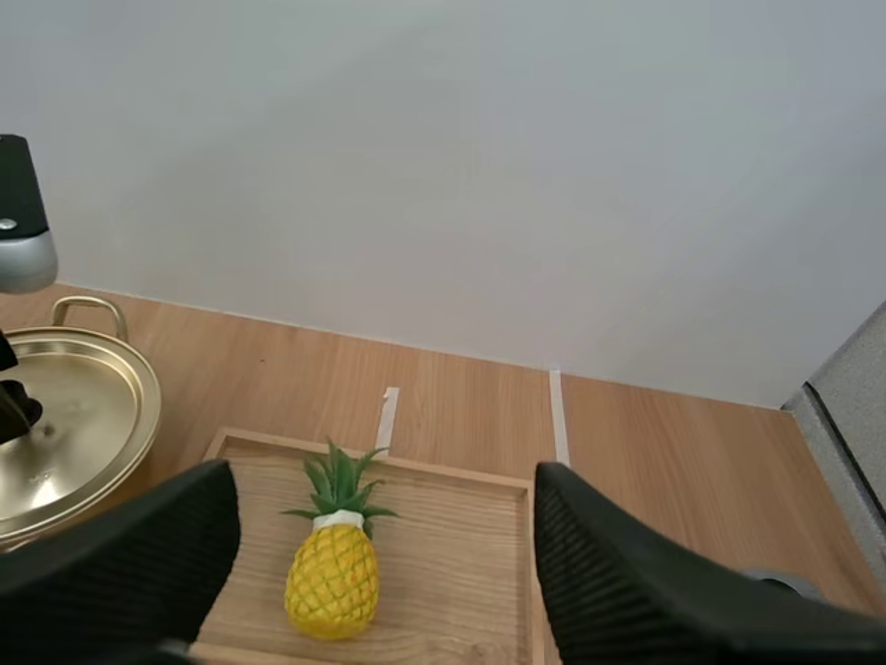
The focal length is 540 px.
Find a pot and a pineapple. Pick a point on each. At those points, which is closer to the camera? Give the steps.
Pot: at (93, 384), depth: about 37.8 cm
Pineapple: at (330, 599), depth: about 31.0 cm
Depths: 31.0 < 37.8
Closer: pineapple
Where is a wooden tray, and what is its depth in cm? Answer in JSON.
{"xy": [460, 601], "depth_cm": 37.5}
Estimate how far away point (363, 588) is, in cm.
32.3
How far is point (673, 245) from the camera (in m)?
0.449
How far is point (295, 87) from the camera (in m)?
0.382
